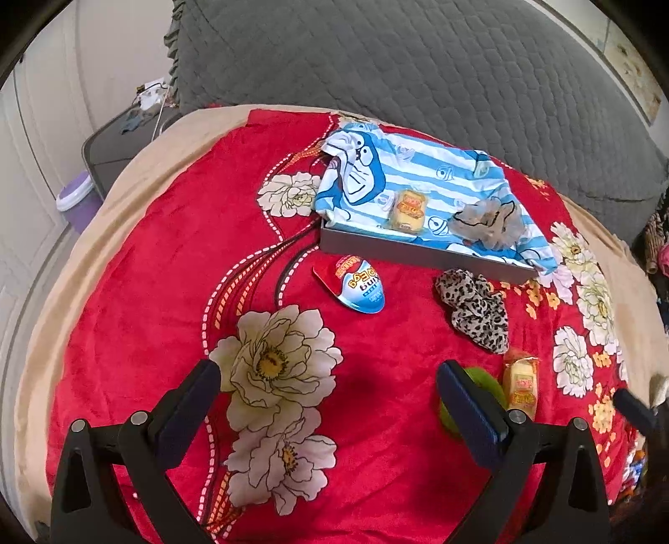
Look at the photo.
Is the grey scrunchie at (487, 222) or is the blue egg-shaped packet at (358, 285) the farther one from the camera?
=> The grey scrunchie is further away.
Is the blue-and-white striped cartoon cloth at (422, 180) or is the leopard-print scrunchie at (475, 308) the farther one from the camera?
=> The blue-and-white striped cartoon cloth is further away.
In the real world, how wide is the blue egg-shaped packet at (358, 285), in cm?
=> Probably around 6.5 cm.
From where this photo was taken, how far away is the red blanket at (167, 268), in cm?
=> 24.3 cm from the camera.
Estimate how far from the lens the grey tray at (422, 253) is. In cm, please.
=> Close to 28.0 cm.
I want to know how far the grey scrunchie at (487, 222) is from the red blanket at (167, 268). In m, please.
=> About 0.407 m, straight-line.
